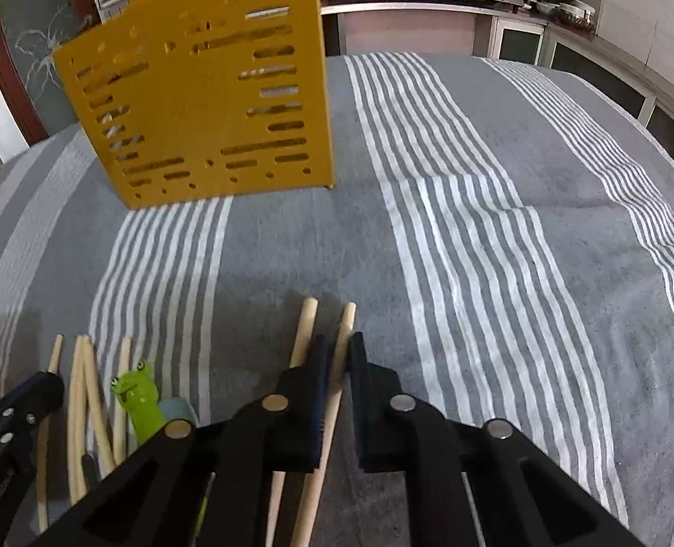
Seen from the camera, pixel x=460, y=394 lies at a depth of 11 cm.
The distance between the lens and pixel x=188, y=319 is 14 cm.
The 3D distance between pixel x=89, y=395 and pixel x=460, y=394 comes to 17 cm.
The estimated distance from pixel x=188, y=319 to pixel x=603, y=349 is 20 cm.
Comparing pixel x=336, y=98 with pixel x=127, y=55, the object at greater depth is pixel x=336, y=98.
